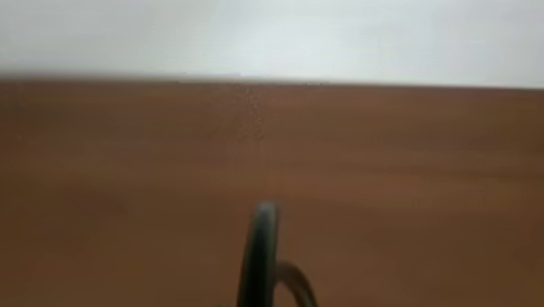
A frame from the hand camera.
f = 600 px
What distance is the spot at pixel <65, 176> from the camera at? Reply in plain English.
Answer:
Approximately 70.9 cm.
dist the spot at pixel <210, 4> to the spot at pixel <239, 84>? Reply in plain English.
Answer:
Somewhere around 14.1 cm.
From the camera, how far is the spot at pixel <239, 84>? Reply in plain English.
Answer:
That's 73.1 cm.
Depth of the spot at pixel <198, 167> from the viewer? Reply in plain English.
Answer:
It's roughly 68.4 cm from the lens.
How distant is the spot at pixel <448, 176> from the spot at pixel <494, 4>? Reply in plain English.
Answer:
approx 18.0 cm
